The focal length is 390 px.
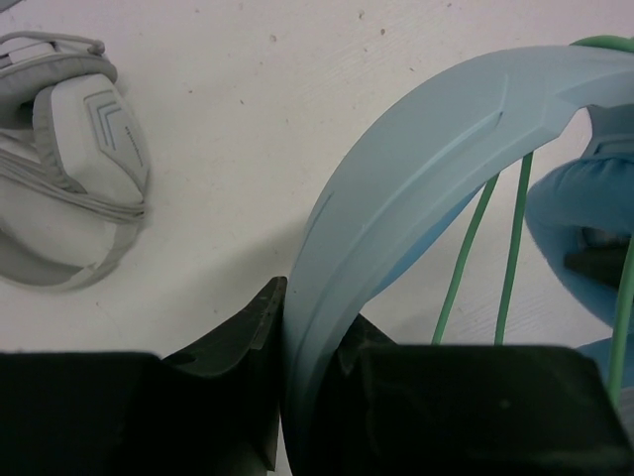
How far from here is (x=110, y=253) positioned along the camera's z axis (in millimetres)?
348

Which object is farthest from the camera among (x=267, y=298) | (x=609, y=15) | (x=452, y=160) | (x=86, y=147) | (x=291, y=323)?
(x=609, y=15)

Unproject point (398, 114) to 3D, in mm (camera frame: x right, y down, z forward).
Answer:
(19, -31, 94)

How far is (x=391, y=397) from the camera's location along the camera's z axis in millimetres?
32

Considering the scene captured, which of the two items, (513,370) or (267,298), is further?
(267,298)

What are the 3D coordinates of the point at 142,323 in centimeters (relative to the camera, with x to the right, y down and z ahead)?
(-18.3, 8.3, 39.6)

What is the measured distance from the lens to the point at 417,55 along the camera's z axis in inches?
14.79

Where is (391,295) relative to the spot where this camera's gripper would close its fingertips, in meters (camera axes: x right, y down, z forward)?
(0.078, 0.035, 0.236)

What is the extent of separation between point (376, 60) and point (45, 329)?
0.437m

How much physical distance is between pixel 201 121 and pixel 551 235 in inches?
13.11

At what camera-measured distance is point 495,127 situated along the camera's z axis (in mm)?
74

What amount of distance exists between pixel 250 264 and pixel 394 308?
151mm

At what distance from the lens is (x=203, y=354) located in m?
0.076

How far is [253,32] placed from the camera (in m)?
0.381

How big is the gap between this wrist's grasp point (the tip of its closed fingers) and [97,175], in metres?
0.249

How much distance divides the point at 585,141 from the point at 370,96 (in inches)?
8.42

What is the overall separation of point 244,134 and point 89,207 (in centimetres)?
15.5

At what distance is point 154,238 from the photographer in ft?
1.286

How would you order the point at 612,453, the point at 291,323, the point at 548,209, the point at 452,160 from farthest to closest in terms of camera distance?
the point at 548,209 → the point at 291,323 → the point at 452,160 → the point at 612,453

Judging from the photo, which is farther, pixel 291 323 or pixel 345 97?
pixel 345 97

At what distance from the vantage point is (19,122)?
34.1 cm

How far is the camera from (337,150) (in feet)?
1.253

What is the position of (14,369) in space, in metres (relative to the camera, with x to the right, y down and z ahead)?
(-0.027, 0.011, 0.033)

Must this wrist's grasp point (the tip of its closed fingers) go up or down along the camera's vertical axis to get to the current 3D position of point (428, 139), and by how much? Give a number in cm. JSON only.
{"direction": "up", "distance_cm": 3.8}

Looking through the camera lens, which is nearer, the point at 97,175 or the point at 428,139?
the point at 428,139

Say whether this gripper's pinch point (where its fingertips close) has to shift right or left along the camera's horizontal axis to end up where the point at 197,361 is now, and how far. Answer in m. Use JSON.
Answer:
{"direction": "left", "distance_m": 0.017}

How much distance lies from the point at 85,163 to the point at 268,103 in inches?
6.84
